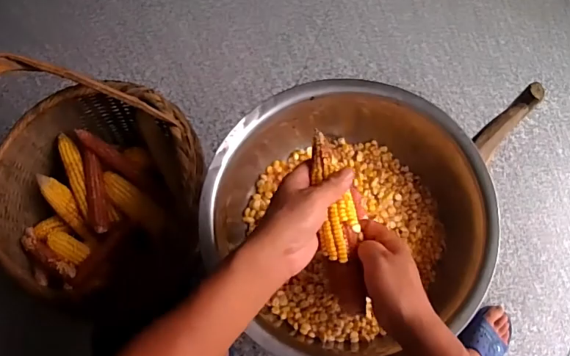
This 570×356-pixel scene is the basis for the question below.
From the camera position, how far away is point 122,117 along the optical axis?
2.880 feet

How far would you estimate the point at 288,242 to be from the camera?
0.41 m

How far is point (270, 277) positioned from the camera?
0.41 metres

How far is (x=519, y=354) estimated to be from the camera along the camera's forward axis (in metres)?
0.83

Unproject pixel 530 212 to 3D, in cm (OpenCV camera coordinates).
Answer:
(56.2, 6.6, 92.6)

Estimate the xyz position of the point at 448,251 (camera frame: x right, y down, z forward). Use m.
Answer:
(0.214, 0.093, 0.560)

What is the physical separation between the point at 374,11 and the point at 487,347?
0.85 m

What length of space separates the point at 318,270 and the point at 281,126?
0.21 metres

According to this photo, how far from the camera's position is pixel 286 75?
1.05 metres

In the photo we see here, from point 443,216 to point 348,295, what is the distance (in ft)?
0.63

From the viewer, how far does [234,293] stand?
39.0cm

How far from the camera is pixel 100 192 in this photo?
2.481 feet

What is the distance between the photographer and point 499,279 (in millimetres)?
885

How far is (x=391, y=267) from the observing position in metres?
0.42

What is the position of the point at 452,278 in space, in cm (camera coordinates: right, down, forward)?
(20.9, 12.1, 52.5)
